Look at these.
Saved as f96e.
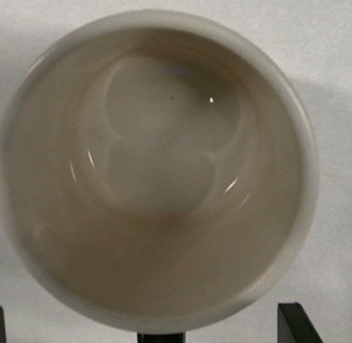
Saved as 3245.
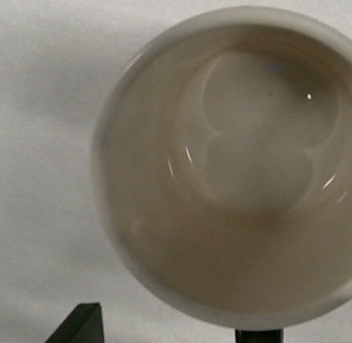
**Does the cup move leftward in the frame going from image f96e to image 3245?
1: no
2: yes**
1

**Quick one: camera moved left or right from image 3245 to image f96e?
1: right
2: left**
1

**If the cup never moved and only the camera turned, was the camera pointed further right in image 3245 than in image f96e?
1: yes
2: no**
2

